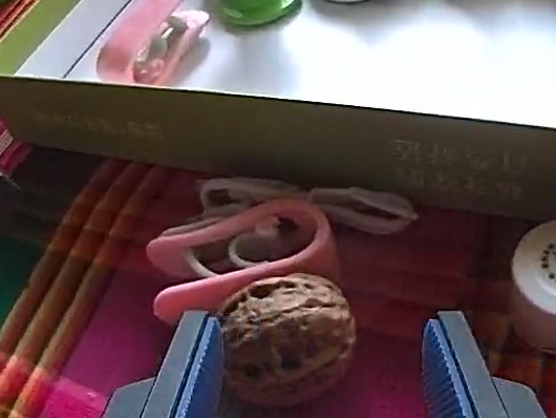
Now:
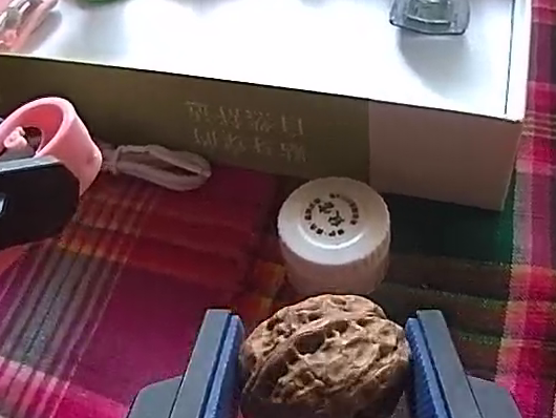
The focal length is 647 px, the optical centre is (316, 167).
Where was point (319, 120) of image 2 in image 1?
[545, 157]
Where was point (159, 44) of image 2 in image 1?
[328, 73]
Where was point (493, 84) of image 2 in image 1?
out of view
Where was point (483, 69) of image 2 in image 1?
out of view
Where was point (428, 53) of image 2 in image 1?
out of view
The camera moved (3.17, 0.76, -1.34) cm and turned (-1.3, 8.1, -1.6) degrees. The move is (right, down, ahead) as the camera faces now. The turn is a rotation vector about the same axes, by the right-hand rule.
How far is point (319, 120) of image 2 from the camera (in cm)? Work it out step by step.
In image 1: (545, 157)
Lens distortion: too large to triangulate
Depth by eye ≈ 16.4 cm
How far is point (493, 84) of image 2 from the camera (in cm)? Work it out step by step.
In image 1: out of view, so can't triangulate
Depth by eye ≈ 20.4 cm
